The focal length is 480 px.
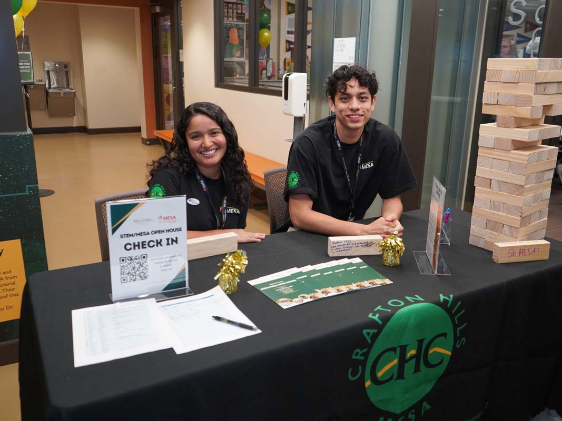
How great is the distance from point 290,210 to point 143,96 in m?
8.08

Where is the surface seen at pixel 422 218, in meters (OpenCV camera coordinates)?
(0.70, 0.04, 2.34)

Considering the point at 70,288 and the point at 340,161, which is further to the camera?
the point at 340,161

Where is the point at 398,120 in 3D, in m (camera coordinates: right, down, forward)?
(0.88, -0.67, 3.55)

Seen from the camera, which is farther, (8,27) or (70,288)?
(8,27)

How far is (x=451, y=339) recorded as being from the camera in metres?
1.53

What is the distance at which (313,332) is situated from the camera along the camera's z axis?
1.27 metres

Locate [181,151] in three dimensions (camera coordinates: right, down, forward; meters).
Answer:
(-0.42, -0.25, 2.05)

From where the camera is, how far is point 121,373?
109cm

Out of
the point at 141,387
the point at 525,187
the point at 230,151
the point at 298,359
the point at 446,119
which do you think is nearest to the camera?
the point at 141,387

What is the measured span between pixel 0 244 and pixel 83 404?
1714 millimetres

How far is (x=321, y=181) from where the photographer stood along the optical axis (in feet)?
7.49

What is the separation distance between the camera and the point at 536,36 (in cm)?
372

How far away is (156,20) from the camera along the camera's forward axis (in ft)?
29.7

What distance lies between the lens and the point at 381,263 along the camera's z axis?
5.76 ft

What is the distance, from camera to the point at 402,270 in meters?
1.70

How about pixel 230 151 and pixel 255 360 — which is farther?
pixel 230 151

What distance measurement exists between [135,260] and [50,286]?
33 centimetres

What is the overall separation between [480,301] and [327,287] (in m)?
0.51

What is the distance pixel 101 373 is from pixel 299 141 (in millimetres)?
1467

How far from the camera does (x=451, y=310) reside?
150 cm

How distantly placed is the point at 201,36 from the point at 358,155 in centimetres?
556

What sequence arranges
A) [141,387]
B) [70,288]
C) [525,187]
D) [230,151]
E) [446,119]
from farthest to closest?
[446,119], [230,151], [525,187], [70,288], [141,387]
